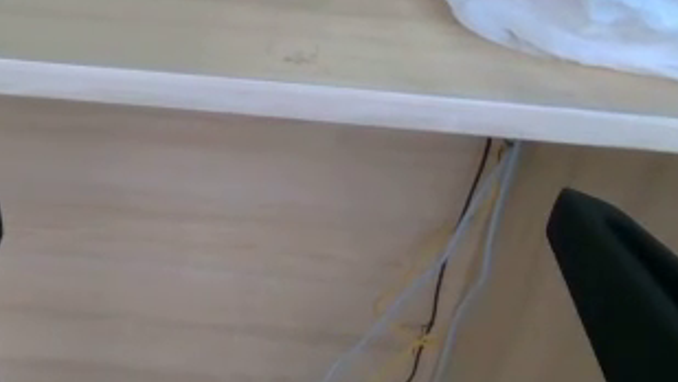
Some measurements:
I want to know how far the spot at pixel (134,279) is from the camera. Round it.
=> approximately 100 centimetres
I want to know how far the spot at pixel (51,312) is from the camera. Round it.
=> approximately 102 centimetres
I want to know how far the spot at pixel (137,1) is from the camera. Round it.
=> approximately 42 centimetres
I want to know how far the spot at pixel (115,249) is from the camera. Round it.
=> approximately 96 centimetres
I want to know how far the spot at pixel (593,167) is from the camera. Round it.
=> approximately 73 centimetres
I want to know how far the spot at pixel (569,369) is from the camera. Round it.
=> approximately 74 centimetres
